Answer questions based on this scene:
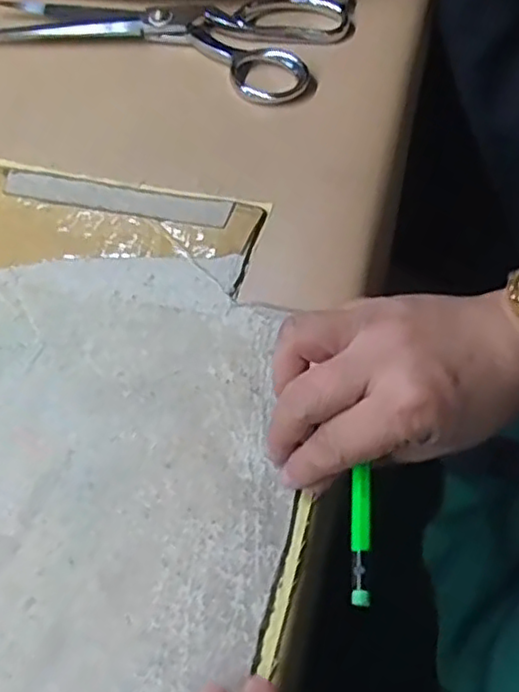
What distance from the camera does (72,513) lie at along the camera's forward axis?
11.72 inches

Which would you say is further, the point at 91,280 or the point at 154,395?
the point at 91,280

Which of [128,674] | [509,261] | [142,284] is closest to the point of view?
[128,674]

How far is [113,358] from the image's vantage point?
33.2 centimetres

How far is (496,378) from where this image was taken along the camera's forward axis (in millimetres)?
253

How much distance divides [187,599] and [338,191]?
22.0 centimetres

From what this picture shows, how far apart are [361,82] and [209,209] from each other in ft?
0.435

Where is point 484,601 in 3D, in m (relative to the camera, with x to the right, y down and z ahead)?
(0.111, 0.126, 0.331)

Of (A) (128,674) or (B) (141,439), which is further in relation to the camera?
(B) (141,439)

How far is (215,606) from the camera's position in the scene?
0.272m

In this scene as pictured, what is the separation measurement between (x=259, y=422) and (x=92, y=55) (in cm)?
28.7

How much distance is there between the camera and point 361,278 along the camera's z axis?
34.1 cm

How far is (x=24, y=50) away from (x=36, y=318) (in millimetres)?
215

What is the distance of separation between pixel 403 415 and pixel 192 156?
22.5 cm

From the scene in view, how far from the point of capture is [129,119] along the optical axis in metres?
0.416

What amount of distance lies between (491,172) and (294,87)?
0.544ft

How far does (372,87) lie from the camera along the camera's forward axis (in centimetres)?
40.4

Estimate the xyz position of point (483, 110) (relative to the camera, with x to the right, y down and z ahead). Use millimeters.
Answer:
(154, -162, 449)

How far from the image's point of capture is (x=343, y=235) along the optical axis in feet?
1.154

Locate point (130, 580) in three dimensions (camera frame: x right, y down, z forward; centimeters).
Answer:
(-5.3, 9.6, 28.1)

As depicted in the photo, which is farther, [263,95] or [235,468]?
[263,95]

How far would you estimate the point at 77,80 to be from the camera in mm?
436

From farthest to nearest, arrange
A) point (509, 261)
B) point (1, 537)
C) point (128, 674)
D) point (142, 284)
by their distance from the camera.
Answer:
point (509, 261) > point (142, 284) > point (1, 537) > point (128, 674)
